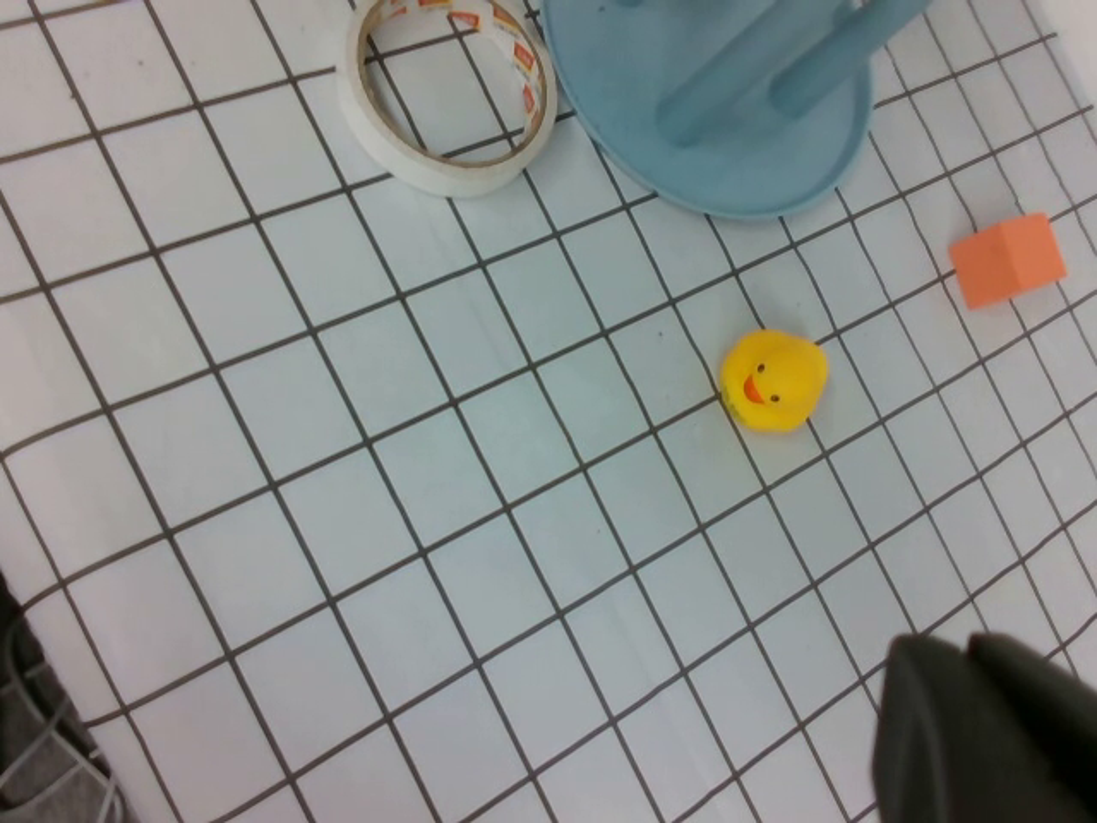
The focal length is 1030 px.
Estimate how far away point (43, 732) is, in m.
1.020
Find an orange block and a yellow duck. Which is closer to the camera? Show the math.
Orange block: at (1012, 258), depth ≈ 52.6 cm
Yellow duck: at (775, 372), depth ≈ 44.6 cm
Compare the depths: 44.6 < 52.6
Closer: yellow duck
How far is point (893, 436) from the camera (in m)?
0.517
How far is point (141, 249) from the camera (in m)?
0.383
